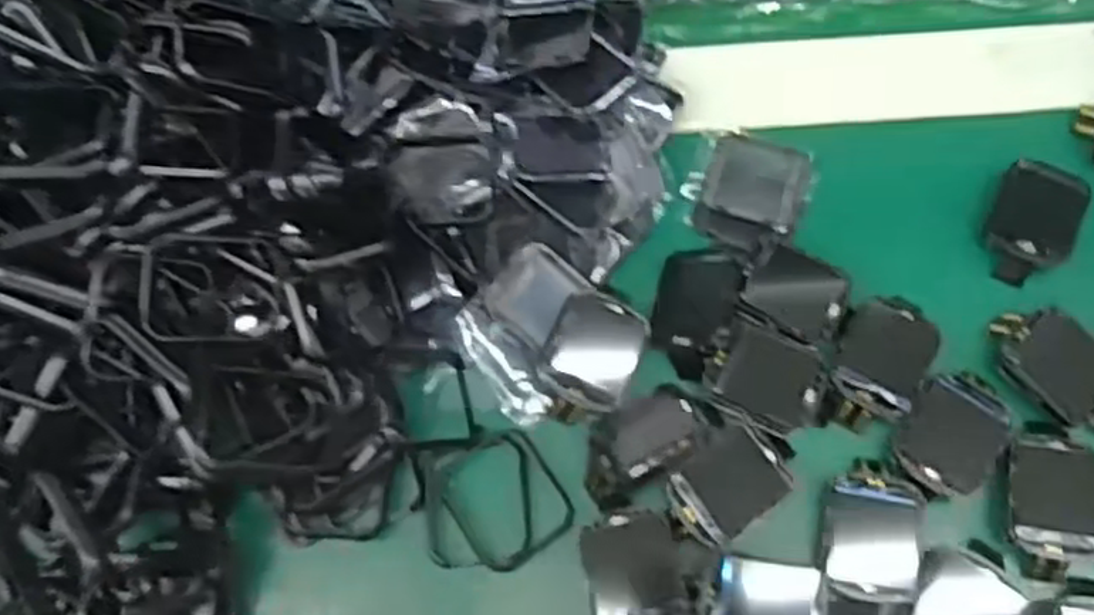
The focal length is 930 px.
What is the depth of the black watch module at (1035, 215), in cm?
36.7
